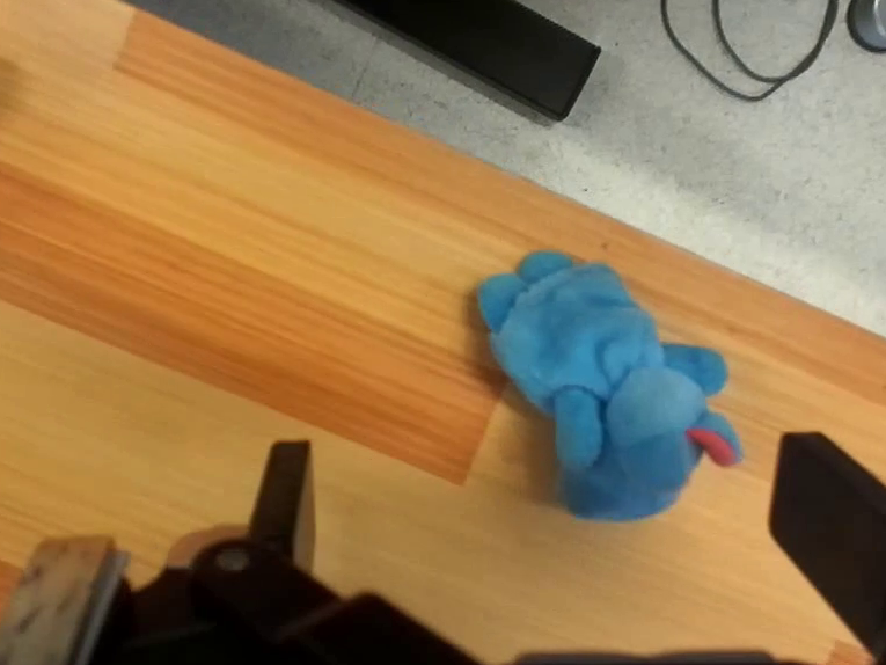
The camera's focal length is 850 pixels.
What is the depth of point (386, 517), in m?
0.218
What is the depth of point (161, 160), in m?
0.207
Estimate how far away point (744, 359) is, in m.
0.224
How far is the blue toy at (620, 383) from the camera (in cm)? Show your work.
Actual span ≈ 6.7 cm
Endpoints: (559, 252), (675, 500)
Apparent span = √((675 − 559)² + (500 − 252)²) = 274 px
Distance = focal length × actual span ÷ apparent span = 850 × 6.7 ÷ 274 = 20.8 cm
